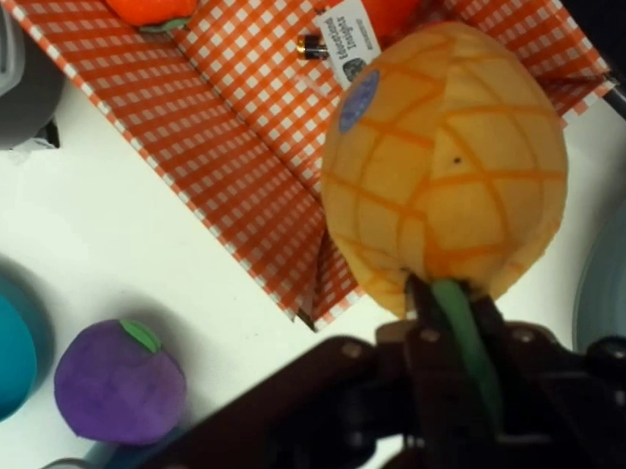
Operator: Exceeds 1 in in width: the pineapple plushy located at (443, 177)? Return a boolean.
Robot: true
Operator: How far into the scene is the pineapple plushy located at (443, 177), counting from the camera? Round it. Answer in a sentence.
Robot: That's 6 in.
